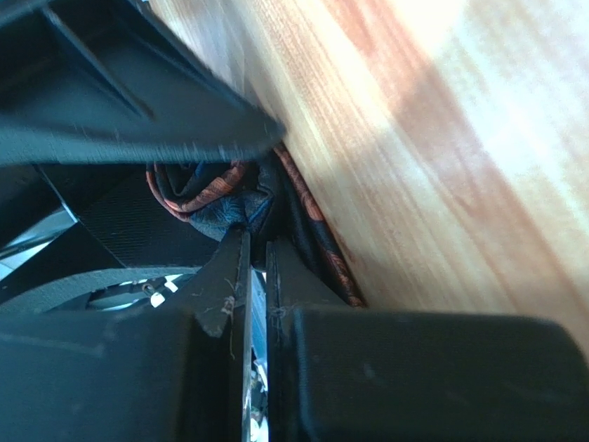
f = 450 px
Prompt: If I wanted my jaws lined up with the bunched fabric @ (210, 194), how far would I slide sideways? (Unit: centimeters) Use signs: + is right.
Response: -1.4

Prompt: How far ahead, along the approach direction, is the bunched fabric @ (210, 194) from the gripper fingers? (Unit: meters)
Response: 0.007

